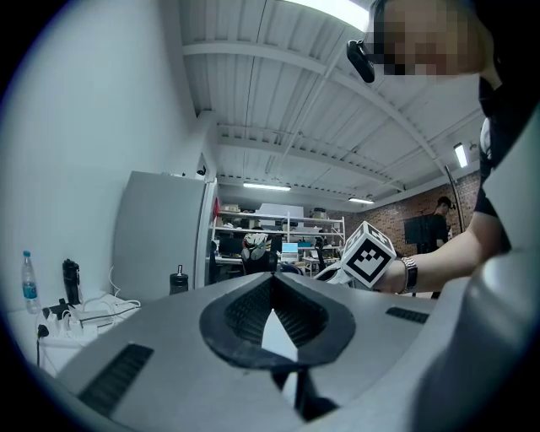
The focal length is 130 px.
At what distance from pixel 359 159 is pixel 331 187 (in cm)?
149.3

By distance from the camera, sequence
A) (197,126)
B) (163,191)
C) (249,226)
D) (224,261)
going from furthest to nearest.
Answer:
(249,226)
(224,261)
(197,126)
(163,191)

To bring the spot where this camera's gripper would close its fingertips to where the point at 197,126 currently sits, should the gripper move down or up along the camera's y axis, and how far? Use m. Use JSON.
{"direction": "up", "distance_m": 1.195}

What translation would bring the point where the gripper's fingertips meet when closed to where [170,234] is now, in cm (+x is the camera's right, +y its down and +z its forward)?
(-54.2, 6.5, 45.6)

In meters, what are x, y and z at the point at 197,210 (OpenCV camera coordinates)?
(-0.405, -0.007, 0.648)

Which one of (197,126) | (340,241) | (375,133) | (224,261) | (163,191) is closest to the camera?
(163,191)

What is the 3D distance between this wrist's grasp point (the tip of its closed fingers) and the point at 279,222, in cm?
384.5

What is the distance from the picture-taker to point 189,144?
4.225 ft

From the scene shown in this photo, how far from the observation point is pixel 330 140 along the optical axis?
6.585 feet

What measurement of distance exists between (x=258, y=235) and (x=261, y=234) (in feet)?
0.145

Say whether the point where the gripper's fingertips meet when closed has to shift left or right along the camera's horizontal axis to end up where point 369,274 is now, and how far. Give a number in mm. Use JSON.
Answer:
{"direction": "right", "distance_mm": 142}

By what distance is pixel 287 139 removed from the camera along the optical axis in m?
2.113

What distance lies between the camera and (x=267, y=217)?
3523 millimetres

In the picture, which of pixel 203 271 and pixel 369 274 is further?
pixel 203 271

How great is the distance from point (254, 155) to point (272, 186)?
0.815 metres

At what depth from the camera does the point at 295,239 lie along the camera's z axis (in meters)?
4.049

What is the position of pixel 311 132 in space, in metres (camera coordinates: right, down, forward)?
(0.681, -1.343, 1.886)

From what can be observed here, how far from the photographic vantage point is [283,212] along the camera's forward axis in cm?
405.5

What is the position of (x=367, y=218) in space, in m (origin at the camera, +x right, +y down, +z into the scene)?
(3.844, 0.253, 4.389)

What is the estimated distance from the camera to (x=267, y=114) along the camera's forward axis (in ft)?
5.318

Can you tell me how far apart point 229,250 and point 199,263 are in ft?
8.103

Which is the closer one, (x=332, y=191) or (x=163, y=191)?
(x=163, y=191)

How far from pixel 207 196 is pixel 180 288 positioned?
0.490 meters

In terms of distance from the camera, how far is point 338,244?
155.41 inches

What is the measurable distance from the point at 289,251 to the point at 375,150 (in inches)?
109.95

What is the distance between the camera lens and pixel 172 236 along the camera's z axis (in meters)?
0.569
